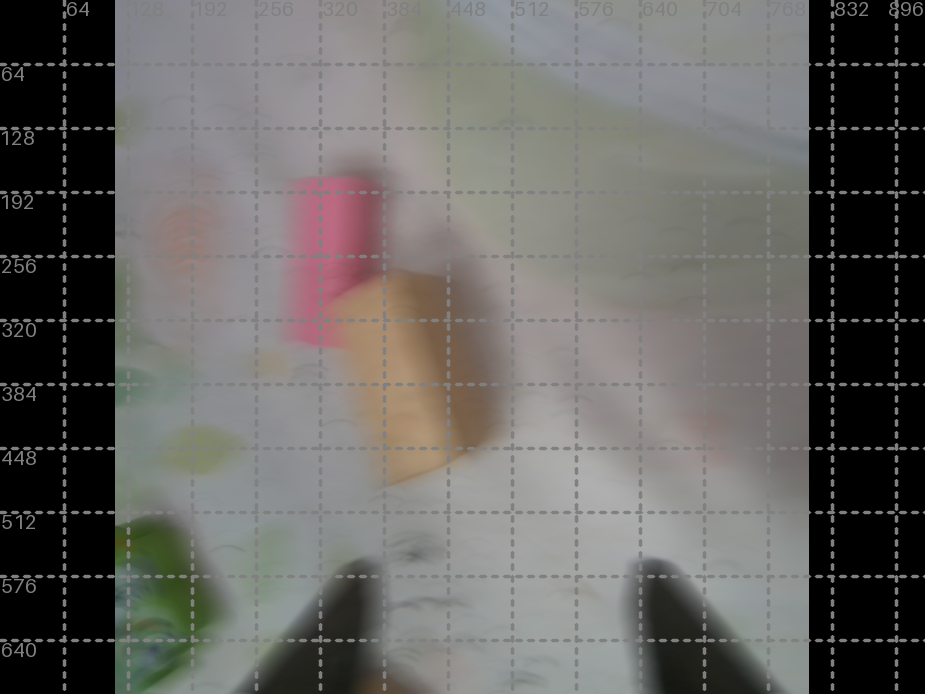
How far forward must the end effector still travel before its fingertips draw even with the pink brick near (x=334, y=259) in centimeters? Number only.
9.4
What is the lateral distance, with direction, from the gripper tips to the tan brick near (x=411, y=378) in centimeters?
2.8 left
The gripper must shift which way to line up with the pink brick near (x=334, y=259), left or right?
left
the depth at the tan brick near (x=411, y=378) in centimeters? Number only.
13.1
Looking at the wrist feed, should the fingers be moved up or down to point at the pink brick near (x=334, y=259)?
up
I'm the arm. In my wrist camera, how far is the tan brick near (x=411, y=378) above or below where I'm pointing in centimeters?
2.0 up
